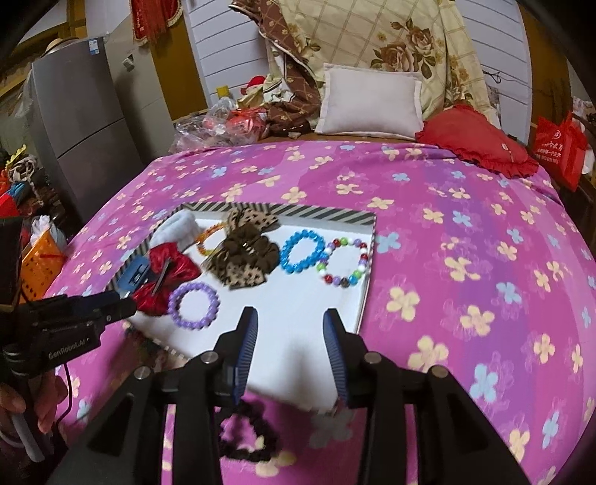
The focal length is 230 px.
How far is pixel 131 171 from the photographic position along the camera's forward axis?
1163 millimetres

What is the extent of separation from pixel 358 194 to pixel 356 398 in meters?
0.349

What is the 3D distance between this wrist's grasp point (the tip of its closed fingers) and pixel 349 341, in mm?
46

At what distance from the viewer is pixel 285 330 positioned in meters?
0.212

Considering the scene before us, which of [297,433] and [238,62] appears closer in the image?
[297,433]

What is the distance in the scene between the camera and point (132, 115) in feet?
3.991

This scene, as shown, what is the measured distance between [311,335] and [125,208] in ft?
2.175

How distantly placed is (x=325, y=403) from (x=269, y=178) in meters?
0.389

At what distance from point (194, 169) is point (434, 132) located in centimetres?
76.5

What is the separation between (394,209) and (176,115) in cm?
148.4

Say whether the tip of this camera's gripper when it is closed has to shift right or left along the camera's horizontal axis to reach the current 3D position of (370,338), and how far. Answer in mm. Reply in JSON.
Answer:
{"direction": "right", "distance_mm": 75}

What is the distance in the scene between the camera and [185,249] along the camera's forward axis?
33.3 centimetres

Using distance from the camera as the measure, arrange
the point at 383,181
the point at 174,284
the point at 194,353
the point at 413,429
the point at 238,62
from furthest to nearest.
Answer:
the point at 238,62 → the point at 383,181 → the point at 174,284 → the point at 194,353 → the point at 413,429

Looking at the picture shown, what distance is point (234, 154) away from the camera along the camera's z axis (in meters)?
0.655

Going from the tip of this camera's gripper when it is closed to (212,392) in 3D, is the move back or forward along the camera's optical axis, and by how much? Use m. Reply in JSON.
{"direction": "back", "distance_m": 0.064}

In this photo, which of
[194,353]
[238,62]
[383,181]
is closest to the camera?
[194,353]

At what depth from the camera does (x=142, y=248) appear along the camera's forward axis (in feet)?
1.029

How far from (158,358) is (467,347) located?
320mm

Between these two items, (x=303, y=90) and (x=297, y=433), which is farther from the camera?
(x=303, y=90)

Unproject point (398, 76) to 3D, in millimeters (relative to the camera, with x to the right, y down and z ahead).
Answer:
(448, -719, 626)

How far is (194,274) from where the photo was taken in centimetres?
28.3

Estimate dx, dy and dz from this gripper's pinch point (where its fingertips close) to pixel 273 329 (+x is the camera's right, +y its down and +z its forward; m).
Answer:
(-0.015, 0.036, 0.086)

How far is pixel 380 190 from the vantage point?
0.364 m

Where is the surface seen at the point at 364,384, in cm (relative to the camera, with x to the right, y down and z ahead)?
(2.7, 4.6, 6.8)

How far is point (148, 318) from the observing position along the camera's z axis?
24.7 cm

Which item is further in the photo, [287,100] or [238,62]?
[238,62]

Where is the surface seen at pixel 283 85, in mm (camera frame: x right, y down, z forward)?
(-16, -712, 769)
